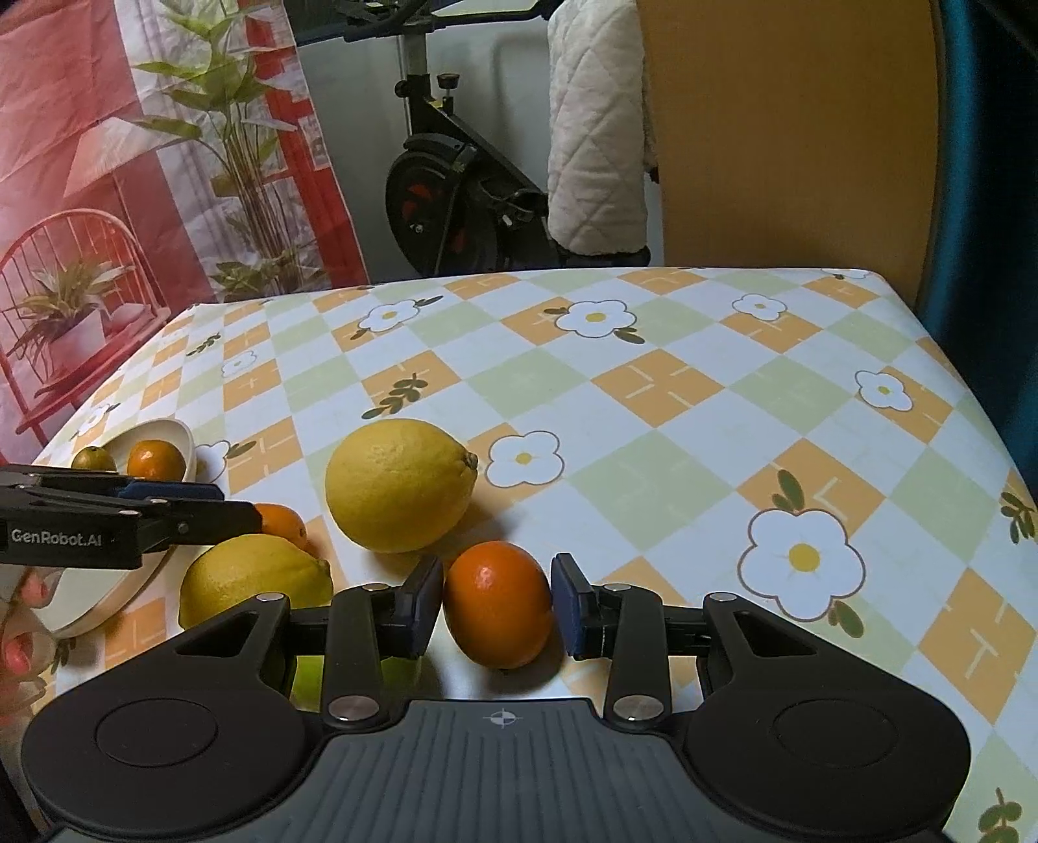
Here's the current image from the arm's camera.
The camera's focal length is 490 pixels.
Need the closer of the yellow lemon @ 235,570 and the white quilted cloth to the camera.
The yellow lemon.
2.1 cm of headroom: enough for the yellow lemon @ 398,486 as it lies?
No.
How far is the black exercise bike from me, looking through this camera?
111.6 cm.
